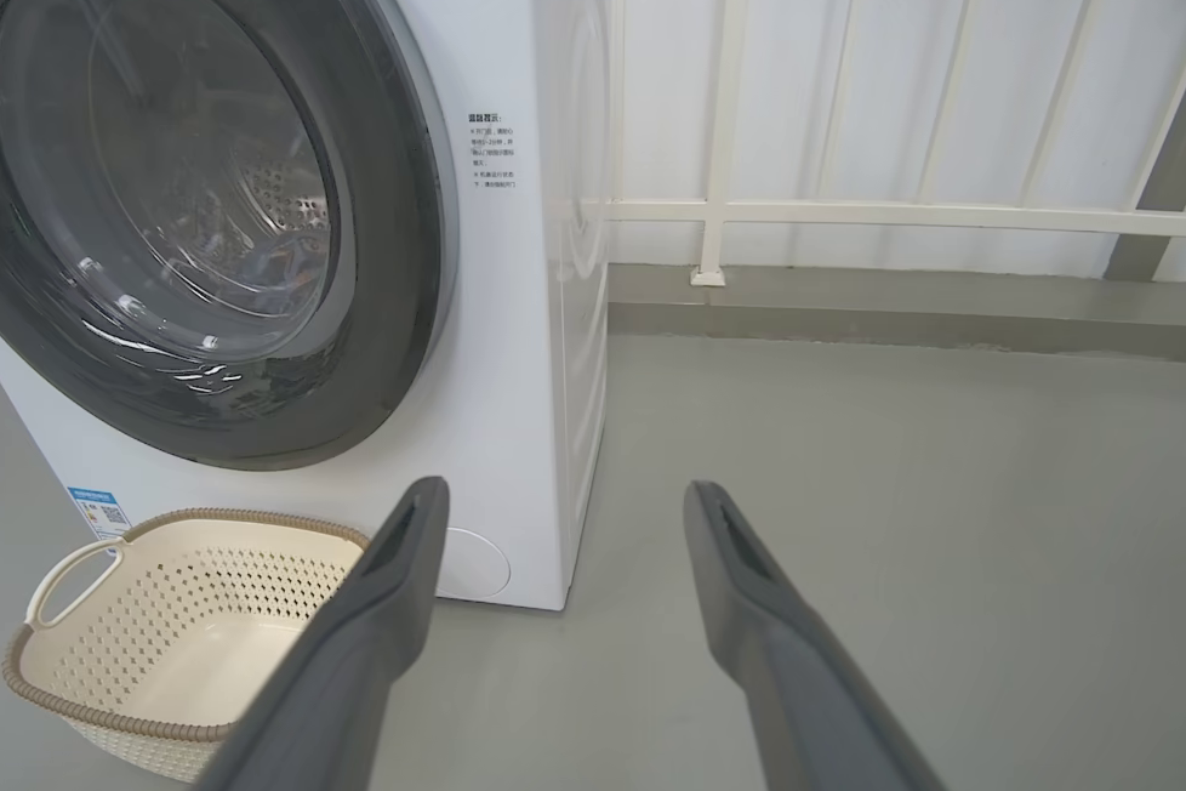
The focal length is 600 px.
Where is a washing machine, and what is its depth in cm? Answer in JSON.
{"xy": [243, 164], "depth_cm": 44.5}
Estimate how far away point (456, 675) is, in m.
0.565
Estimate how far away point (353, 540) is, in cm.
55.6
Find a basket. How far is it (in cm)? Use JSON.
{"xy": [146, 664], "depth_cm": 58.3}
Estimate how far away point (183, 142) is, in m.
0.448
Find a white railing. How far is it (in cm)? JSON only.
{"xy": [718, 209], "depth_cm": 112.2}
